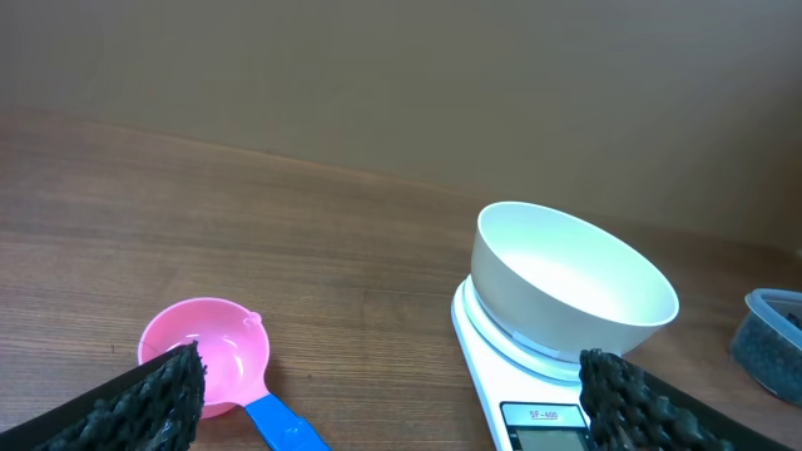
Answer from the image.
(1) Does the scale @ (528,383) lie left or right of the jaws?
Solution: Going by the photo, right.
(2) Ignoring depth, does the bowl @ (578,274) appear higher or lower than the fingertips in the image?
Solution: In the image, the bowl @ (578,274) appears higher than the fingertips.
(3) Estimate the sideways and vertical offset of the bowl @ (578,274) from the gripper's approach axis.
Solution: To line the gripper up with the bowl @ (578,274) in its own frame, it should move 0.172 m right and 0.144 m down.
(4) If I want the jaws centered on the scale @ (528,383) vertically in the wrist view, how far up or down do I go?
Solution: Moving 0.169 m down aligns it.
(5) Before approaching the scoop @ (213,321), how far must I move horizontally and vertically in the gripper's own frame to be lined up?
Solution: The alignment correction needed for the scoop @ (213,321) in gripper coordinates is 0.126 m left and 0.105 m down.
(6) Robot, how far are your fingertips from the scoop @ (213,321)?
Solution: 0.219 m.
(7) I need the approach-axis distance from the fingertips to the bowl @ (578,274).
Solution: About 0.264 m, forward only.
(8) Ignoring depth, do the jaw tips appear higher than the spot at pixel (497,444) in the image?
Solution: Yes.
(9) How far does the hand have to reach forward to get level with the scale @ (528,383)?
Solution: Looks like 0.152 m.
